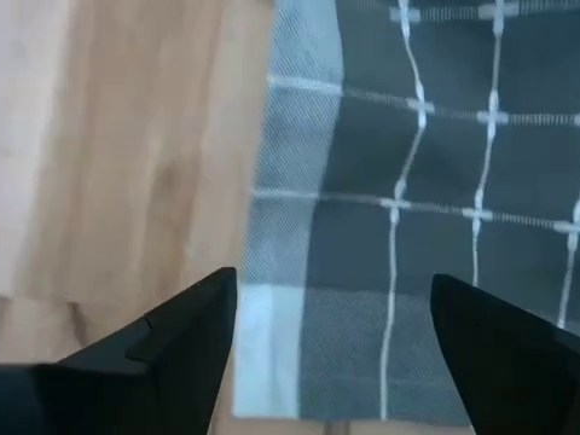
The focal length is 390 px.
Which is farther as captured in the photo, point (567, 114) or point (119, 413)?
point (567, 114)

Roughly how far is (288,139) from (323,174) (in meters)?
0.016

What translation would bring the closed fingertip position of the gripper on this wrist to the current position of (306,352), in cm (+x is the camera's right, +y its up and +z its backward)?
(-0.9, -2.2, -1.1)

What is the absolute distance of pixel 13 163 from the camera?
120 millimetres

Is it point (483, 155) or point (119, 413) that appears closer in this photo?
point (119, 413)

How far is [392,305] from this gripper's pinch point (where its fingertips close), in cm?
2.6

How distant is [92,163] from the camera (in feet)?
0.400

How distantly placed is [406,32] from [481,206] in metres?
0.065

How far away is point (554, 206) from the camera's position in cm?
12.9

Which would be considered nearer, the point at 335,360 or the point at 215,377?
the point at 215,377

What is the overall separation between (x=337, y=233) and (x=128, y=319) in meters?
0.069

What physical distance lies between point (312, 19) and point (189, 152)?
6.1 centimetres

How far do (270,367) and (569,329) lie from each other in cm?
9.9

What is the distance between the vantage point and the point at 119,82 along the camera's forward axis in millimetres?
127

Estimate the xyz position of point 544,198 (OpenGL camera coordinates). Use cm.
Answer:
(8.7, 0.6, -12.9)

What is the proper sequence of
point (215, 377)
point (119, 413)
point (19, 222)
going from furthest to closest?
point (19, 222)
point (215, 377)
point (119, 413)

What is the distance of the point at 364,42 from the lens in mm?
131

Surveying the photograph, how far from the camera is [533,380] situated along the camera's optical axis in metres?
0.064

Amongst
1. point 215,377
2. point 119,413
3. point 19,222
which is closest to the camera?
point 119,413

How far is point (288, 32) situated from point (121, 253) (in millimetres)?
90

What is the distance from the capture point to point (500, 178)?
0.131m

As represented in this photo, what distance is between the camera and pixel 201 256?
0.120 m

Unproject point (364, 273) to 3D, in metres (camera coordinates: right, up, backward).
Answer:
(0.024, -0.018, -0.125)

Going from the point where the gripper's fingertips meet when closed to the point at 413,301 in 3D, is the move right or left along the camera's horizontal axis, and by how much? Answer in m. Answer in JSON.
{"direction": "right", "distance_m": 0.026}

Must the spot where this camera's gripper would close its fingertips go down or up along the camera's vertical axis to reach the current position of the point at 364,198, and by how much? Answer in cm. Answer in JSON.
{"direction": "up", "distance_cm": 2.5}

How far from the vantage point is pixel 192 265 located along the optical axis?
11.9 centimetres

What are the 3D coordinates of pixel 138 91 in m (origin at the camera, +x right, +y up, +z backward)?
(-0.049, 0.041, -0.127)
